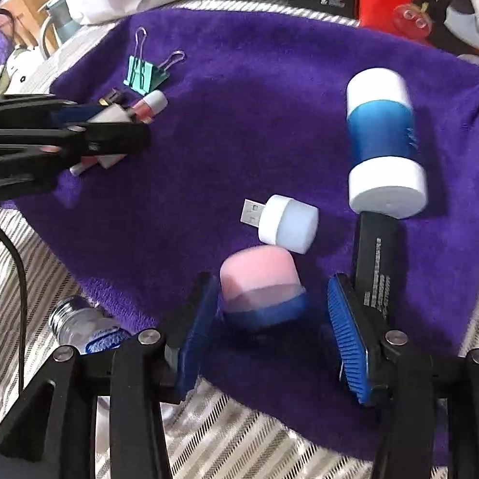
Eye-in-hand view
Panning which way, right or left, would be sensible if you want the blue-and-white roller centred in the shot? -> right
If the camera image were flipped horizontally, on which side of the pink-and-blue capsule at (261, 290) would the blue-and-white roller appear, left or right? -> left
